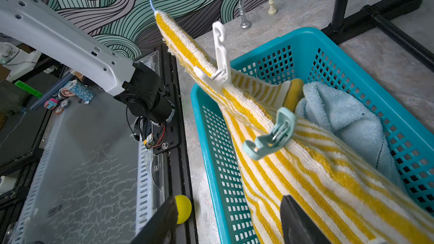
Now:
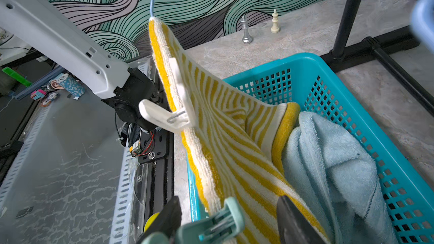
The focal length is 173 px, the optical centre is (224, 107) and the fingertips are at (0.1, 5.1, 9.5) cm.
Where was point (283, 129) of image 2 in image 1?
[289, 101]
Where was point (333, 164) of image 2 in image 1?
[340, 127]
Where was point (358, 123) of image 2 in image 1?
[362, 87]
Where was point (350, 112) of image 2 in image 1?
[353, 78]
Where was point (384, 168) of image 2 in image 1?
[390, 125]
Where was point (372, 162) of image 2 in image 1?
[377, 120]
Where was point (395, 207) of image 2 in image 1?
[403, 161]
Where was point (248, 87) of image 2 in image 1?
[251, 68]
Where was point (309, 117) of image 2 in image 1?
[313, 86]
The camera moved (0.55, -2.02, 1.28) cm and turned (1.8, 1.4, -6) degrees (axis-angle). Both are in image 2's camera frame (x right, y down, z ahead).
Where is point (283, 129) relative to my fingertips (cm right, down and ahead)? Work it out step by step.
Match in image 1: (289, 101)
Lens distortion: small, but non-square pixels can throw off triangulation
Estimated depth ≈ 26.3 cm
Right of the camera ≈ 9.0 cm
Down from the camera ≈ 3.1 cm
Offset = (right, down, depth) - fingertips = (9.0, 3.1, 26.3) - (0.1, 5.1, 9.5) = (8.9, -2.0, 16.8) cm
If I closed now, would that point be between the fingertips? no
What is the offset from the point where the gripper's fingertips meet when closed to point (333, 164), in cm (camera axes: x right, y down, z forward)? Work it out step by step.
Match in image 1: (340, 127)
Lens distortion: small, but non-square pixels can throw off triangulation
Estimated depth ≈ 22.5 cm
Right of the camera ≈ 14.2 cm
Down from the camera ≈ 6.9 cm
Offset = (right, down, depth) - fingertips = (14.2, 6.9, 22.5) - (0.1, 5.1, 9.5) = (14.1, 1.8, 13.0) cm
If I closed now, would that point be between the fingertips? no
